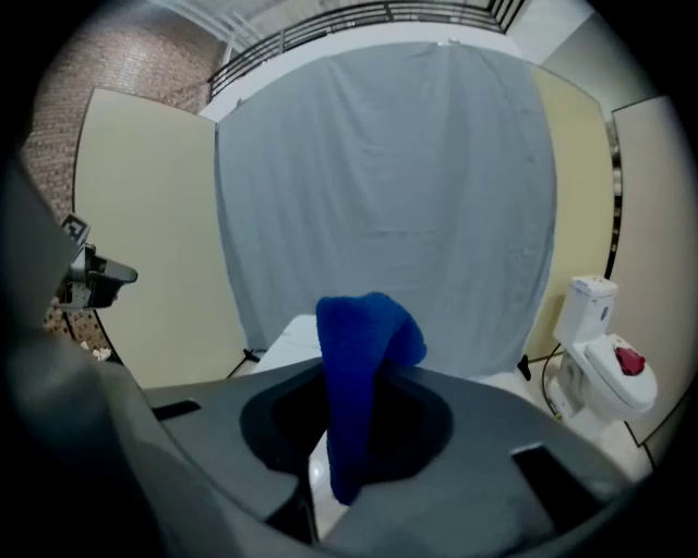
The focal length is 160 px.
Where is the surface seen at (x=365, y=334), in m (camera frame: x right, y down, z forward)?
(0.008, 0.029, 0.082)

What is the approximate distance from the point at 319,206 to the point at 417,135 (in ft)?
1.664

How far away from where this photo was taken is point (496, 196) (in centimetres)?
48.2

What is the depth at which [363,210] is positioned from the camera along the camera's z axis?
653mm

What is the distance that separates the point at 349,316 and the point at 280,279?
899 mm

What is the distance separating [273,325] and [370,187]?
1.002 metres

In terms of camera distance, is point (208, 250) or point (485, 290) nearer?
point (485, 290)

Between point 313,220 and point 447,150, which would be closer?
point 447,150

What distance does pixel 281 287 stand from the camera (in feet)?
2.969

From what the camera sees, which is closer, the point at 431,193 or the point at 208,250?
the point at 431,193

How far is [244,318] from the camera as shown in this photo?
43.62 inches

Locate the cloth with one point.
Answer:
(360, 360)

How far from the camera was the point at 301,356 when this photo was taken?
0.516 m

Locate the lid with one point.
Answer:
(618, 380)

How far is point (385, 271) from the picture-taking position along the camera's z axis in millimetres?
704

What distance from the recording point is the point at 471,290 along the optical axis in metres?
0.616

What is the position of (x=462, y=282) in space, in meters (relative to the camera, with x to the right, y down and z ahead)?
(0.475, 0.023, 0.618)

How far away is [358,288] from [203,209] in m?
1.109

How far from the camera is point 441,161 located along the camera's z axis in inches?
20.01
